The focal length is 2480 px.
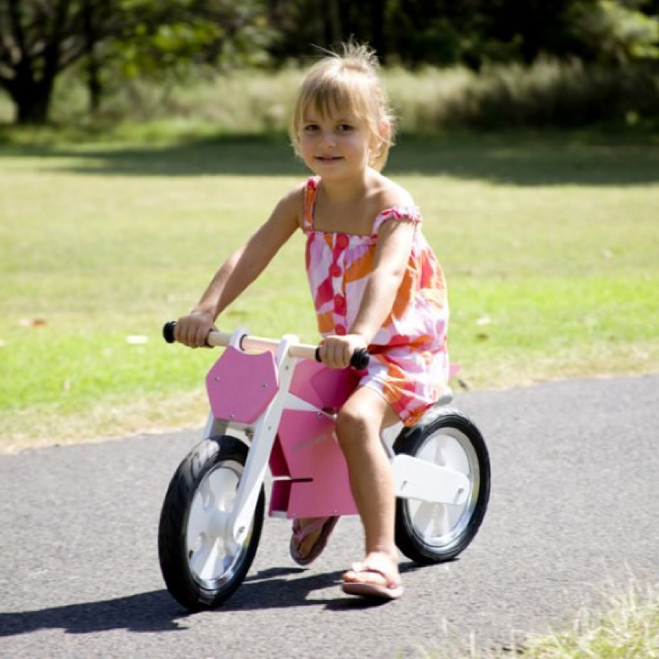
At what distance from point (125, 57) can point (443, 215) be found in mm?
47797

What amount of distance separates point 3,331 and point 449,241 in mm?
7623

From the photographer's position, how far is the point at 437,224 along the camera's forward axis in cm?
2317

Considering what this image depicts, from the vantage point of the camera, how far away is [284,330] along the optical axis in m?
13.1

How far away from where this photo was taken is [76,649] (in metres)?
5.90

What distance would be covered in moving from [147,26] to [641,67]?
51.5 ft

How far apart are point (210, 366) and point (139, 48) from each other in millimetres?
59256

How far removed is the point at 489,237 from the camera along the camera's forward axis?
21.3 meters

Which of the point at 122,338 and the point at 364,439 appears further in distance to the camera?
the point at 122,338

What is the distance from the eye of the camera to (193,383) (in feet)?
36.4

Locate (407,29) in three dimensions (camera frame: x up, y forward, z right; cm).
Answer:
(899, 7419, 232)

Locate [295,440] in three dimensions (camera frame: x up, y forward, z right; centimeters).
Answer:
(-30, 662, -9)

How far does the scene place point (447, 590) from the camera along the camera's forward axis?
263 inches

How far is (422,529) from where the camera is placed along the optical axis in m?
7.22

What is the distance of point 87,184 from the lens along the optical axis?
32500mm

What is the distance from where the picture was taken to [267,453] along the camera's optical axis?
251 inches

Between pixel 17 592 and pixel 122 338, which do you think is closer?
pixel 17 592

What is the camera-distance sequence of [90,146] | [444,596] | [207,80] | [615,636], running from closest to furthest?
[615,636], [444,596], [90,146], [207,80]

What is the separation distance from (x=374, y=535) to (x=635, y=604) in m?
0.74

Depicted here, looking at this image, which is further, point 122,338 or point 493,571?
point 122,338

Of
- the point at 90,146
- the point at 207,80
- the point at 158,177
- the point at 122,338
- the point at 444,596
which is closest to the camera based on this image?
the point at 444,596

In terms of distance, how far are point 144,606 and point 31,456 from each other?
2.82m

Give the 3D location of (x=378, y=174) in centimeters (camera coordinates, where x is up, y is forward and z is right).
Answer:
(44, 700, 14)
